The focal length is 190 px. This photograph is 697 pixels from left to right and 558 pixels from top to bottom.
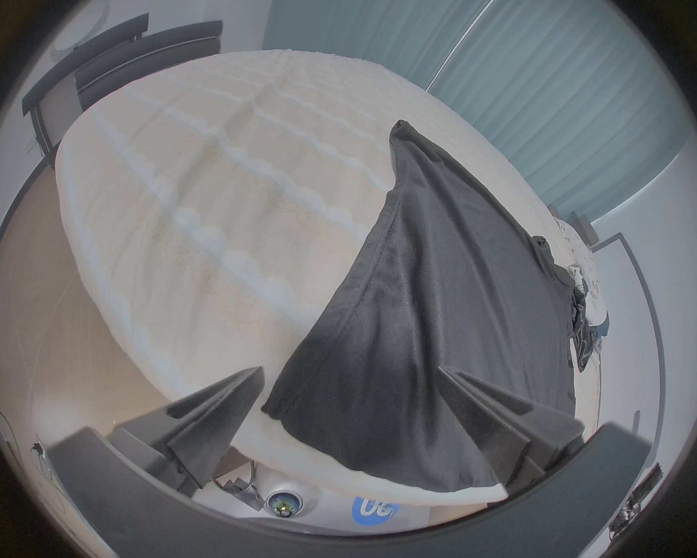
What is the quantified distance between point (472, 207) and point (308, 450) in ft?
1.08

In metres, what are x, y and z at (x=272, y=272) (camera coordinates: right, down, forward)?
(-0.047, -0.004, 0.112)

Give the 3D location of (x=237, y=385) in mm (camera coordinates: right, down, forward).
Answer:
(-48, 46, 67)

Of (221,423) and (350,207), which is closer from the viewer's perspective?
(221,423)

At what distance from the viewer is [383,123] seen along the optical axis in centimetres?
25.6

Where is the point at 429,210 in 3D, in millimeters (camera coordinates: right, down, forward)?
(87, -73, 185)

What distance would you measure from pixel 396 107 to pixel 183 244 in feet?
1.59

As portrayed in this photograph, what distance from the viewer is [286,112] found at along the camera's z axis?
182 mm

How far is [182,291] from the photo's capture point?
88 millimetres

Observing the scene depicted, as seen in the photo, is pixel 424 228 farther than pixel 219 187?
Yes

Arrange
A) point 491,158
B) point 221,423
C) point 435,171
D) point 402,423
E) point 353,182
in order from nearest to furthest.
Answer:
point 221,423 → point 402,423 → point 353,182 → point 435,171 → point 491,158

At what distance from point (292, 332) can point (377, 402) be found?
2.59 inches

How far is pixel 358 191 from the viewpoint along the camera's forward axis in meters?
0.17

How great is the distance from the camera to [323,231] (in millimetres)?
136

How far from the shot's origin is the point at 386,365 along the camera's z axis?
0.11 meters

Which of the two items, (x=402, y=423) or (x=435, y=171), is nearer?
(x=402, y=423)

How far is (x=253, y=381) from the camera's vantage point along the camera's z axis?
80 millimetres

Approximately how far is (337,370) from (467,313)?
0.13 metres

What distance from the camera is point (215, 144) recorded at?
12.9 cm

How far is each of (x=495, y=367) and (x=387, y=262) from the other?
0.15 m

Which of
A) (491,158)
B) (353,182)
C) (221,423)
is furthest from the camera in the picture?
(491,158)

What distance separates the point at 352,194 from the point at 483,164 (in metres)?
0.52

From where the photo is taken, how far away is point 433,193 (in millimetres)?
204
